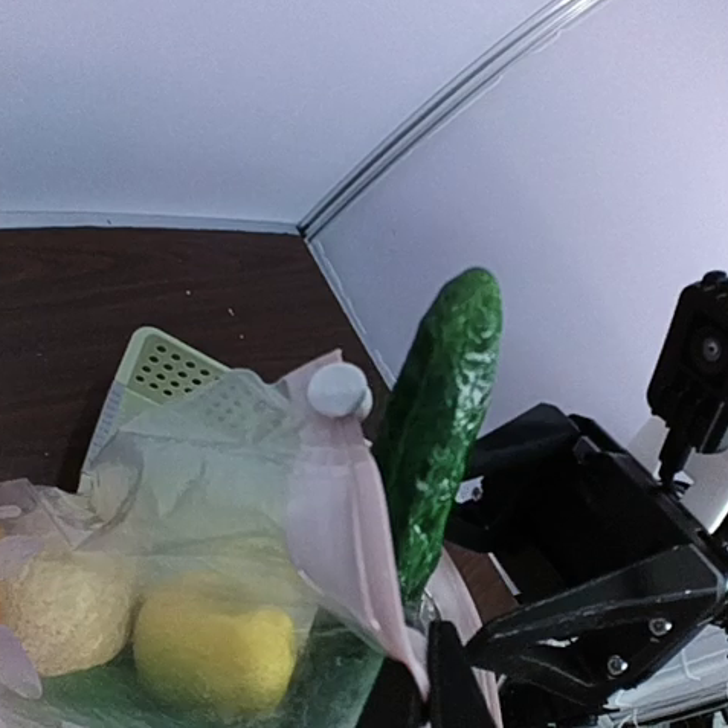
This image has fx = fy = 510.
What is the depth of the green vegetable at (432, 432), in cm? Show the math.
True size ≈ 2.0 cm
Endpoints: (385, 417), (471, 445)
Size in pixels = sqrt((471 - 385)^2 + (445 - 417)^2) = 90 px
Distance from the camera = focal length * true size / size in pixels = 510 * 2.0 / 90 = 11.3 cm
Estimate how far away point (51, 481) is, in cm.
32.5
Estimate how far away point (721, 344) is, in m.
0.14
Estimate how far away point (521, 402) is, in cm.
72.1
